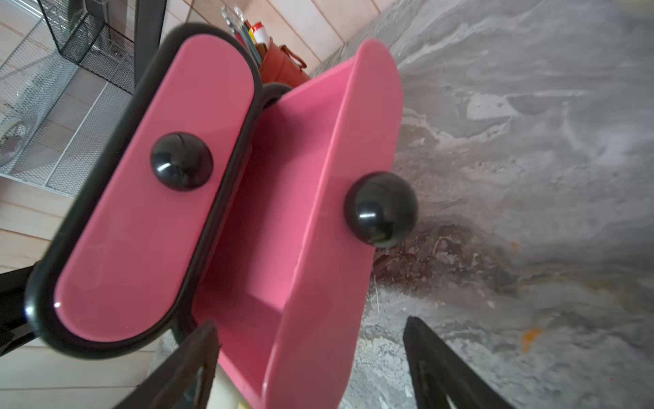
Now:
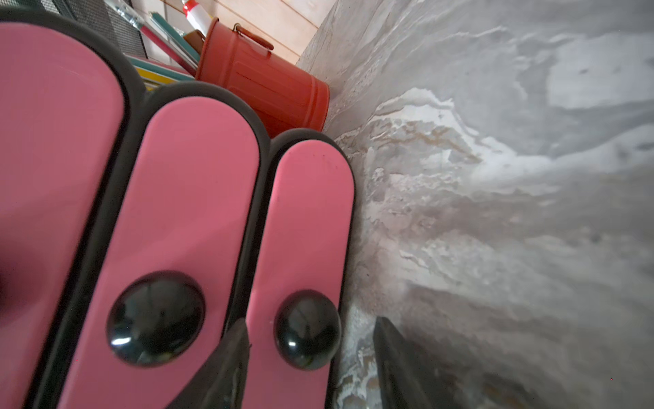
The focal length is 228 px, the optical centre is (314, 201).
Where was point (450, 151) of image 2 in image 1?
[424, 138]
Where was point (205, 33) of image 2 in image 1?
[267, 47]
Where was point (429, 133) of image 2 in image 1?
[413, 130]
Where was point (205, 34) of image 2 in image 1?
[267, 47]
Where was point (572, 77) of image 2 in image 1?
[474, 108]
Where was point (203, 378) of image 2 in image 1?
on the gripper
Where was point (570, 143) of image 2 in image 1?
[473, 132]
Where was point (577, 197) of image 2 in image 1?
[475, 151]
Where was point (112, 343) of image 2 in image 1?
moved
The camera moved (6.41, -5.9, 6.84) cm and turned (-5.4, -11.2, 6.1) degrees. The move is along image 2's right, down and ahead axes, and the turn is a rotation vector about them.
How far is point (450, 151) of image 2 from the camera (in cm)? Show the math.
In image 1: (424, 138)
Lens distortion: small
Corrected for the turn = (424, 138) rotated by (5.4, 11.2, -6.1) degrees = (481, 88)
Disparity in y = 88 − 151 = -63 px
Pixels from centre = 88 − 201 = -113 px
Depth = (focal length × move down − pixels from centre × move ahead) ÷ disparity = (228 × (-5.9) − (-113) × 6.84) ÷ (-63) = (-1345.2 − (-772.92)) ÷ (-63) = -572.28 ÷ (-63) = 9.1 cm
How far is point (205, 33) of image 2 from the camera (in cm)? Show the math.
In image 1: (267, 47)
Lens distortion: small, but non-square pixels can throw off triangulation
Estimated depth ≈ 18.5 cm
